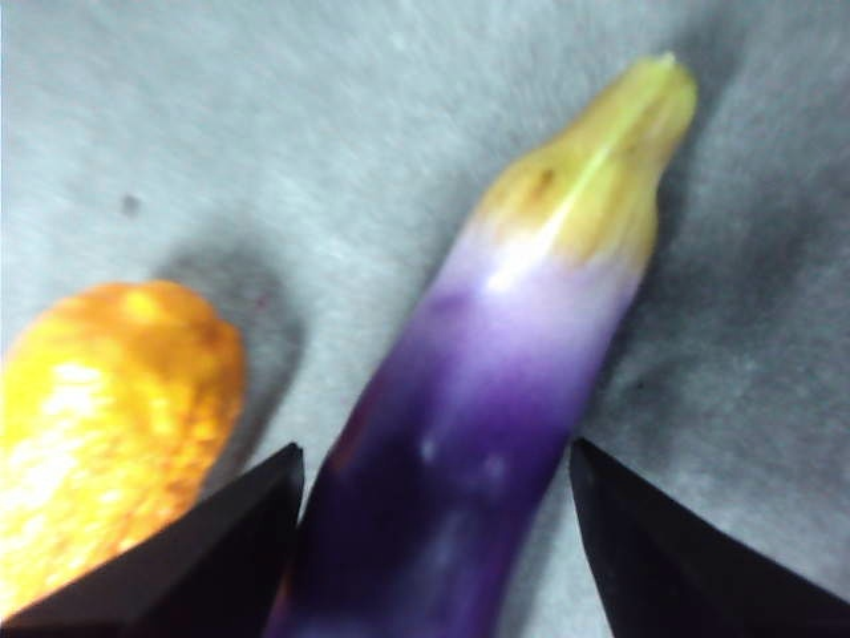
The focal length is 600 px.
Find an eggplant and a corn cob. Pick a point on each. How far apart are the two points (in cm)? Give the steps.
Eggplant: pixel (465, 453), depth: about 9.5 cm
Corn cob: pixel (108, 440), depth: about 12.0 cm
Gap across the image: about 7.0 cm
Depth gap = 12.0 - 9.5 = 2.5 cm
Total distance = sqrt(gap across the image^2 + depth gap^2) = sqrt(7.0^2 + 2.5^2) = 7.4 cm
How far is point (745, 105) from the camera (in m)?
0.114
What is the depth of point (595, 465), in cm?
10.6
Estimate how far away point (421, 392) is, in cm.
9.8
